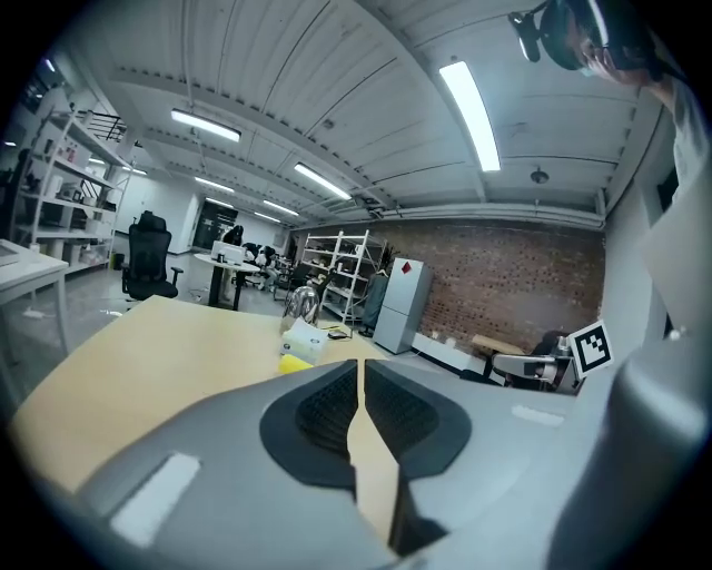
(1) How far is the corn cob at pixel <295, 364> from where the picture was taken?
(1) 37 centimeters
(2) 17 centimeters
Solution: 1
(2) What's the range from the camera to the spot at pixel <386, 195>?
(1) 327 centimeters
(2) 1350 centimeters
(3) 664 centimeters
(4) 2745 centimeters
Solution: 1
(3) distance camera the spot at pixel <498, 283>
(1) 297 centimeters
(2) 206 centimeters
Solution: 2
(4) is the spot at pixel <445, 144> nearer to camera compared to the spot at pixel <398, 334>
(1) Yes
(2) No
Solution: 1
